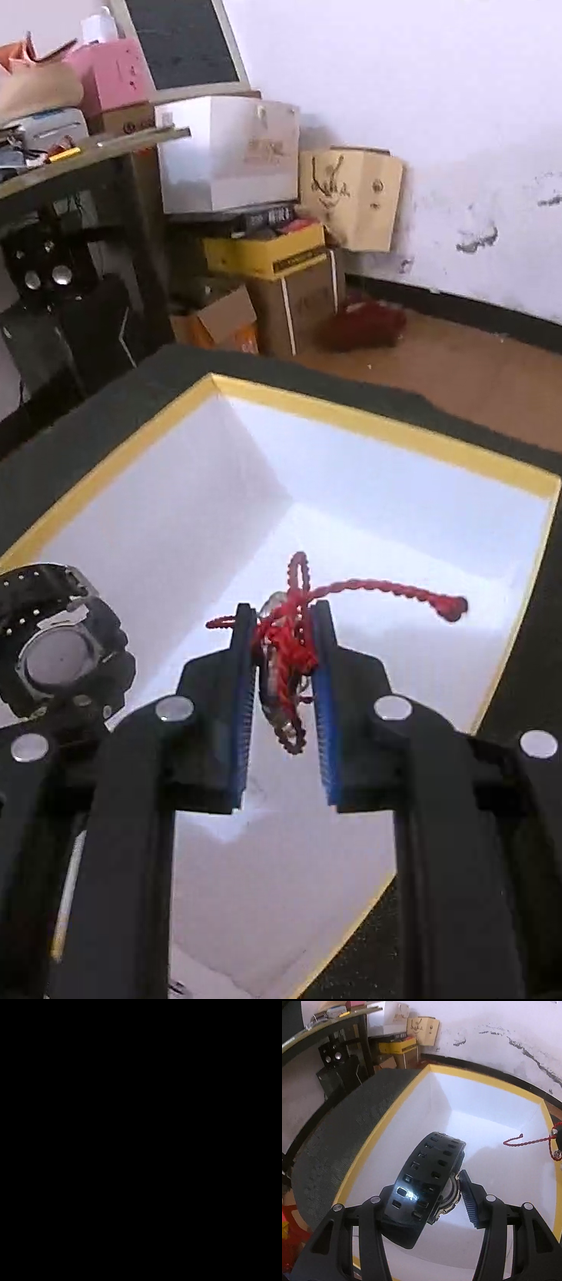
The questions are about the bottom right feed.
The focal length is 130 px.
Question: Please compare point (534, 1183) and the black watch @ (429, 1180) and say which is nearer to the camera.
Answer: black watch @ (429, 1180)

Question: Between point (495, 1053) and point (537, 1144), which is at greater depth?
Answer: point (495, 1053)

Question: What depth does the camera see point (439, 1051) at? (in mm) Roughly is fine.
Answer: 1284

Question: Who's closer to the camera, point (474, 1066) or point (496, 1165)?
Answer: point (496, 1165)

Question: Point (362, 1063) is how far from the camera? (in mm) Roughly is fine.
Answer: 779

